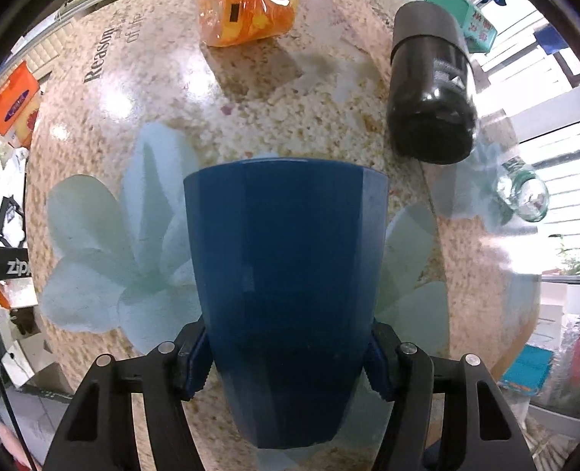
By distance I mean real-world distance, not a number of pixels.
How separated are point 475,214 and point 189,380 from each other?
256 millimetres

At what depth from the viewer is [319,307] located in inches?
2.36

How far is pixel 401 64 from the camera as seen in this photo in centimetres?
12.0

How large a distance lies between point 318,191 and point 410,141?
0.390 ft

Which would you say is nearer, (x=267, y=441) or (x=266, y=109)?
(x=267, y=441)

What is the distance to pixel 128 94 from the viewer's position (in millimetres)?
118

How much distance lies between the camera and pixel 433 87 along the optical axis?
9.9 cm

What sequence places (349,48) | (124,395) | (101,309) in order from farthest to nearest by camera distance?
(349,48) → (101,309) → (124,395)

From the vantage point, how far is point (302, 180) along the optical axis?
53mm

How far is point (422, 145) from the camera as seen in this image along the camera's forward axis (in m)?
0.13

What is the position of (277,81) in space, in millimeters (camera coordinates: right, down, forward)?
(-9, -111, 142)

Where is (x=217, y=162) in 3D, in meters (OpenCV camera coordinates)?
(-0.043, -0.044, 0.131)

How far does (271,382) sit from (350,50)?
9.64 inches

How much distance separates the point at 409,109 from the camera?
0.11 meters

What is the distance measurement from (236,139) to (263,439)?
0.528 ft

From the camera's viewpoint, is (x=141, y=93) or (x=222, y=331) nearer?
(x=222, y=331)

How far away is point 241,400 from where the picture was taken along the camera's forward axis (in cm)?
6.9

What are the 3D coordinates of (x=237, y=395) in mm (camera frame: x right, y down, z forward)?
(-19, 58, 69)

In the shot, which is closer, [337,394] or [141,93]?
[337,394]

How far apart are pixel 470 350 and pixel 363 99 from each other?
266mm

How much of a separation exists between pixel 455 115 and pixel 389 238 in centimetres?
9.5

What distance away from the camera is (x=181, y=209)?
125mm

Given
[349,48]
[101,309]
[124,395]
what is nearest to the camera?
[124,395]
